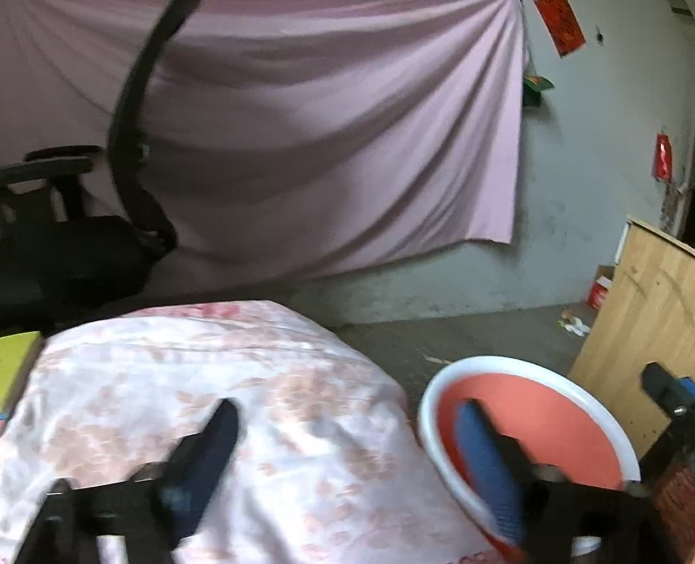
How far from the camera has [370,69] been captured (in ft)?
3.00

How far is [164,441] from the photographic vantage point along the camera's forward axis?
7.67 inches

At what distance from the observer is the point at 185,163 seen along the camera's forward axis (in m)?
0.81

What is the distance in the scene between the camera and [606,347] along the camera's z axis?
775 millimetres

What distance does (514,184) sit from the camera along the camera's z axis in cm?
116.5

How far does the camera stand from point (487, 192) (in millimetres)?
1231

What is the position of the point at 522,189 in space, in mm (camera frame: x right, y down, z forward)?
(784, -436, 1351)

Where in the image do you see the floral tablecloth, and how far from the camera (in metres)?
[245, 384], 0.256 metres

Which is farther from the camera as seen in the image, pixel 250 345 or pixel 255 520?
pixel 250 345

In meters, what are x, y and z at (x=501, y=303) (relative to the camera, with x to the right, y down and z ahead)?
(0.785, 0.096, 1.608)

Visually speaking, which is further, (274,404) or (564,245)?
(564,245)

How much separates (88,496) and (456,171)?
125.6 cm

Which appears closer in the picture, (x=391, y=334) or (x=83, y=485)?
(x=83, y=485)

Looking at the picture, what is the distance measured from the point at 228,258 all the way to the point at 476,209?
0.94 meters

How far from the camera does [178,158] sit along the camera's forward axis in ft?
2.61

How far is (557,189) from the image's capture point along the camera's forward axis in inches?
56.25

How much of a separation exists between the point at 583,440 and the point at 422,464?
0.29 metres

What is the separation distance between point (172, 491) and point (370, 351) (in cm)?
118.1
